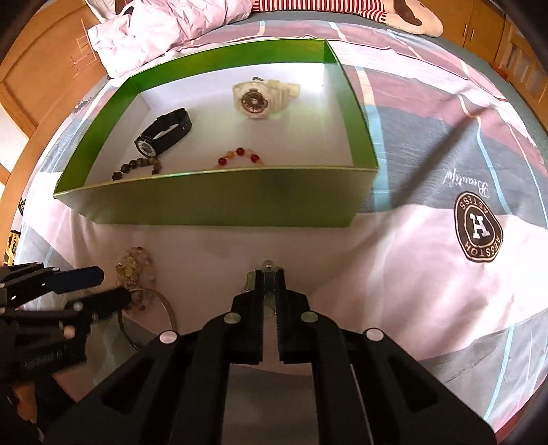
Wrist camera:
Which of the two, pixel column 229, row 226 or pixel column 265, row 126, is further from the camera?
My answer is pixel column 265, row 126.
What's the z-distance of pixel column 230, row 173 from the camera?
Looks like 10.2 cm.
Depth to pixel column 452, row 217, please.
Pixel column 452, row 217 sits about 14.7 cm away.
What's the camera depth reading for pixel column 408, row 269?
Estimated at 13.8 cm.
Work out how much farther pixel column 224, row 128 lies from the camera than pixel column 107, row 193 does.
I'd say 9.5 cm.
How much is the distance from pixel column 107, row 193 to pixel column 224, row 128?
They're about 14.6 cm apart.
